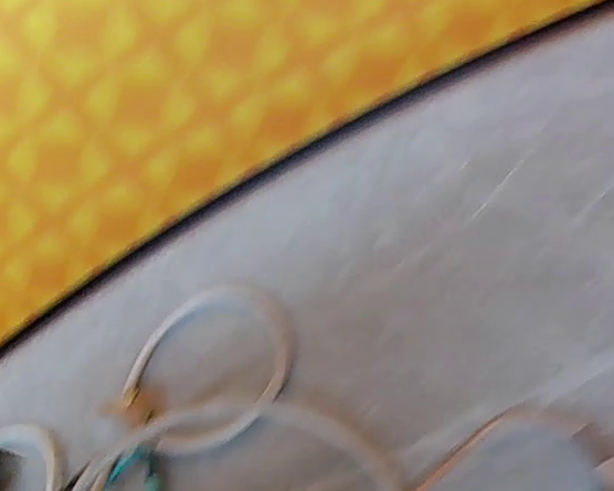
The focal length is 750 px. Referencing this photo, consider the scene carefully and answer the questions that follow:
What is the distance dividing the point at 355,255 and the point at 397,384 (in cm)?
10.0

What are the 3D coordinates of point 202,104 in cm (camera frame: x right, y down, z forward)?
(-7.6, -10.3, 52.2)

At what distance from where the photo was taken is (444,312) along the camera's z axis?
1.295ft

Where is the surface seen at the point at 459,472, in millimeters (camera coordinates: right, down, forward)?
(72, 107, 334)

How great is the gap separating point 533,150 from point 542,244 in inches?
2.97

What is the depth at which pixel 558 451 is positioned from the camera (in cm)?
31.6

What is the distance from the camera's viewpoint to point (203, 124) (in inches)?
20.92

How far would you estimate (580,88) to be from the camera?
17.96 inches

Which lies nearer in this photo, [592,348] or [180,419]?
[592,348]

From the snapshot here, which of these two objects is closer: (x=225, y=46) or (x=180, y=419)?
(x=180, y=419)

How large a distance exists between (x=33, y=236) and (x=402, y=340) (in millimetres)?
319

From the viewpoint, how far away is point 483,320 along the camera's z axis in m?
0.38

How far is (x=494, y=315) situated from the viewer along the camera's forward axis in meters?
0.38

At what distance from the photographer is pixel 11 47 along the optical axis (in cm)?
45.6

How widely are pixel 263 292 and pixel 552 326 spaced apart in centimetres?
18.9

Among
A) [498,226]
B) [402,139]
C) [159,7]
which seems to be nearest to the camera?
[498,226]

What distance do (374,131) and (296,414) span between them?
21.8cm

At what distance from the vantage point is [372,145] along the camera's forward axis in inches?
20.16

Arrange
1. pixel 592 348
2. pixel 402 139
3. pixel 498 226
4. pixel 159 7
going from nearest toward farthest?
pixel 592 348 < pixel 498 226 < pixel 159 7 < pixel 402 139

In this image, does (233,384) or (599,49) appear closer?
(233,384)

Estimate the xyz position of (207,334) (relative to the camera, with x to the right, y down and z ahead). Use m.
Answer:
(-0.064, 0.056, 0.474)

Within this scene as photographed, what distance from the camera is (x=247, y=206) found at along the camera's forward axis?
21.07 inches

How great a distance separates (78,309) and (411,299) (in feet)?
0.94
